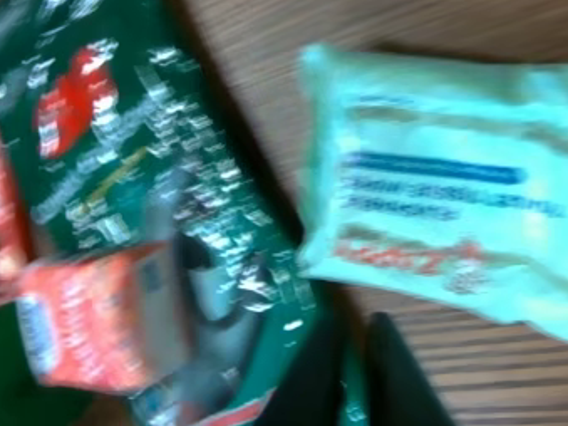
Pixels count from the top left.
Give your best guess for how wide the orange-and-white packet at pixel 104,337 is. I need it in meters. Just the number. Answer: 0.055
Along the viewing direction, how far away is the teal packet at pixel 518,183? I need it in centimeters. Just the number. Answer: 14.4
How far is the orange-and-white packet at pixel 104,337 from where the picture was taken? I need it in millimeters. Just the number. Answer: 213
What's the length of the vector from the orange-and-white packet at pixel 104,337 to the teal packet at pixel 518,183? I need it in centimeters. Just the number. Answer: 17.2
